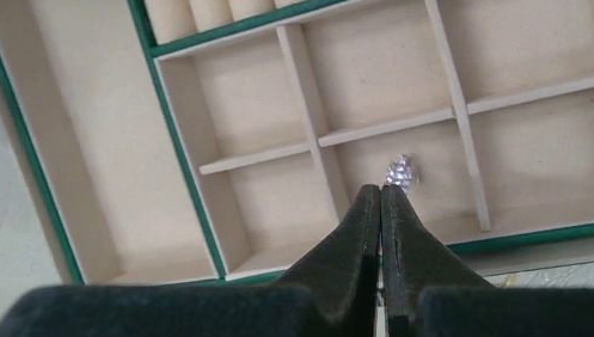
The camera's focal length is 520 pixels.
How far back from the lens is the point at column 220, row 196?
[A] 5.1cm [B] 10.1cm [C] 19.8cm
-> [C]
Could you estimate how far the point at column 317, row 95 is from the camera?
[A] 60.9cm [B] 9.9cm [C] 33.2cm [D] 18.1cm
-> [D]
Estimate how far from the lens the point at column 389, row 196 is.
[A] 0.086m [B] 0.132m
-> [B]
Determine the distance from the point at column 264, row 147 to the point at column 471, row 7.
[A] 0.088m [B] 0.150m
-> [A]
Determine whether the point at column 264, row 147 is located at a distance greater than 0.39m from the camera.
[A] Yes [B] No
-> [B]
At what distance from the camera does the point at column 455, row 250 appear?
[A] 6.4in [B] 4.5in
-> [A]
